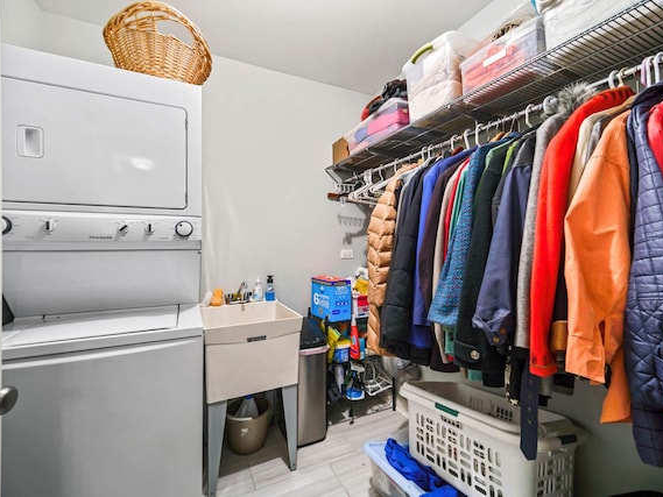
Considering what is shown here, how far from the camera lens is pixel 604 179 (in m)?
0.65

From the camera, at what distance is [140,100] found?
1.25m

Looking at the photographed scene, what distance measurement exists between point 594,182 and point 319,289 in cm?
178

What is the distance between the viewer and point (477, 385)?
1.55 metres

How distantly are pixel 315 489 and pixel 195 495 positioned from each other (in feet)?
2.13

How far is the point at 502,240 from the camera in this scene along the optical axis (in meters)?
0.77

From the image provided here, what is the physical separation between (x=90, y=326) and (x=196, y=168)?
80 cm

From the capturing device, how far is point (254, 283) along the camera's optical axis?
2181mm

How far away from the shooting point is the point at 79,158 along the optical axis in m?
1.15

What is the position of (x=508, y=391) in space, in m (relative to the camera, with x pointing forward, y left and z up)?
(0.82, -0.52, -0.42)

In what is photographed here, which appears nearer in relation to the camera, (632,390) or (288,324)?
(632,390)

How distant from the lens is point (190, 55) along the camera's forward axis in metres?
1.40

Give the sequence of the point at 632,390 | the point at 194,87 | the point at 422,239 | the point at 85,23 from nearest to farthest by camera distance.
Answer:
the point at 632,390, the point at 422,239, the point at 194,87, the point at 85,23

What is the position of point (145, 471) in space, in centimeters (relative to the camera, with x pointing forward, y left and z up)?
(107, 71, -85)

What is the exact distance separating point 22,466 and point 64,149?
1.13m

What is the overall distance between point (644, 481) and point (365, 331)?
59.0 inches

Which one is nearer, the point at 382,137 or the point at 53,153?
the point at 53,153

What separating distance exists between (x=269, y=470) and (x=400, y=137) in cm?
217

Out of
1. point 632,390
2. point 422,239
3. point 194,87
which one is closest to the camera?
point 632,390

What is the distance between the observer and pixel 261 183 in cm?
222

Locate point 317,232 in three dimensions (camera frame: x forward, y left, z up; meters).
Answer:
(2.44, 0.12, 0.14)

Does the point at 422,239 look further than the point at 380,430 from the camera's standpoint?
No

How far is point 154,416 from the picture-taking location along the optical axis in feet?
3.53
